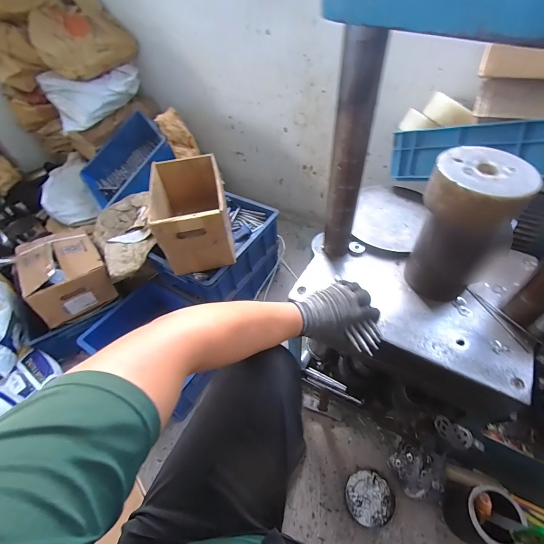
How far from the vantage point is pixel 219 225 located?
792mm

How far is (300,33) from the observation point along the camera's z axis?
95.0 centimetres

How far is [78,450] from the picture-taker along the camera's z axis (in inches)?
8.17

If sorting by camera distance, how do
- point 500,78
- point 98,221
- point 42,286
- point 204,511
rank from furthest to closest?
point 98,221
point 42,286
point 500,78
point 204,511

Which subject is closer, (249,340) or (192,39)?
(249,340)

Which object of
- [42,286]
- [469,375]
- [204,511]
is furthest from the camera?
[42,286]

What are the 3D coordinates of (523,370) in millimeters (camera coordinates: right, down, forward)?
(441, 173, 475)

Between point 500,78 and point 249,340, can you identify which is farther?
point 500,78

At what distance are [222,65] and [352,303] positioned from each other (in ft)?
3.677

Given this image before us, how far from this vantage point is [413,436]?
0.766 meters

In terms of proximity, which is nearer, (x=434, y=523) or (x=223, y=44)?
(x=434, y=523)

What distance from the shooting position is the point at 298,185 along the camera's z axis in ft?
4.432

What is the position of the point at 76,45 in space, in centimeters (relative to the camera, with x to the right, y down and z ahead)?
(-68.0, -78.9, 109.9)

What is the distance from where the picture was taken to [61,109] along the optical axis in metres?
1.220

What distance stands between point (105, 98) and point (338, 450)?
1.535m

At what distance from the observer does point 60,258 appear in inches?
39.18

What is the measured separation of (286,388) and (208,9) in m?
1.273

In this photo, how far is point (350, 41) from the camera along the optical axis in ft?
1.312

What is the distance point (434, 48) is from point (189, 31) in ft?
2.855

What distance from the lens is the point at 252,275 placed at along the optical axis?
106.5cm

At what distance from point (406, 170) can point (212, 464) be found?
2.581 feet

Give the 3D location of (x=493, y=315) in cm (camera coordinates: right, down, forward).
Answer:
(44.2, 8.8, 54.8)

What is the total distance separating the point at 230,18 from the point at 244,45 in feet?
0.276
